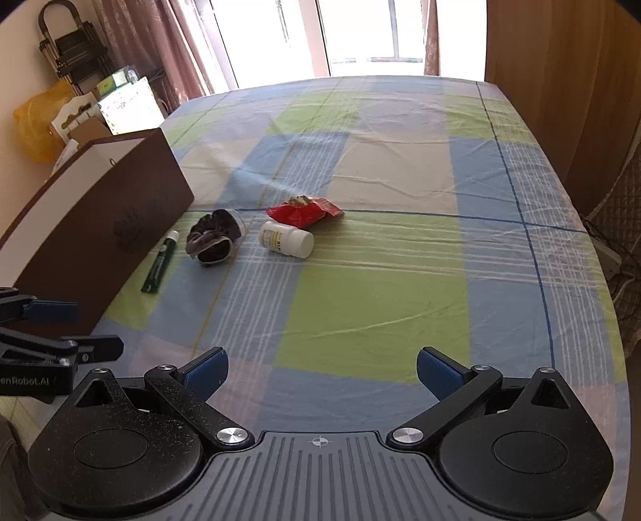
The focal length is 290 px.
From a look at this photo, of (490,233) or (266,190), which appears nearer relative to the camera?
(490,233)

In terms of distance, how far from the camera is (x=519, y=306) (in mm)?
215

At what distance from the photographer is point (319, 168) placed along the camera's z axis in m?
0.369

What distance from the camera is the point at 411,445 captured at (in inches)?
2.15

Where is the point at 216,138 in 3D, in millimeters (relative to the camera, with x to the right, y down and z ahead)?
(-190, -257, 488)

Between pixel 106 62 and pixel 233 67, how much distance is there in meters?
0.941

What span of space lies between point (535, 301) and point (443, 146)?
25.2cm

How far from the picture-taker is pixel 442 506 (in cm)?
3.6

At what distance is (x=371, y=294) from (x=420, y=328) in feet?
0.168

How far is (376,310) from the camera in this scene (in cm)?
24.1

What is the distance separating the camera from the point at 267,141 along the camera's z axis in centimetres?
43.9

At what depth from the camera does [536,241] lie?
24.9cm

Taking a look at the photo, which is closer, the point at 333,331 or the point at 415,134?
the point at 333,331

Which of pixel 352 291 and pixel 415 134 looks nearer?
pixel 352 291

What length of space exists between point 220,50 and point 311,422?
2007 mm

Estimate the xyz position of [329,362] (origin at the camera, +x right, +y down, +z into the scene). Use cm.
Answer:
(0.8, 6.5, 22.2)

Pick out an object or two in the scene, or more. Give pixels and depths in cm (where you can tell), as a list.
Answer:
- desk (400, 168): 34.4 cm
- wooden panel (561, 80)

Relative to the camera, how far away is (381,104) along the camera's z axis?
1.510ft
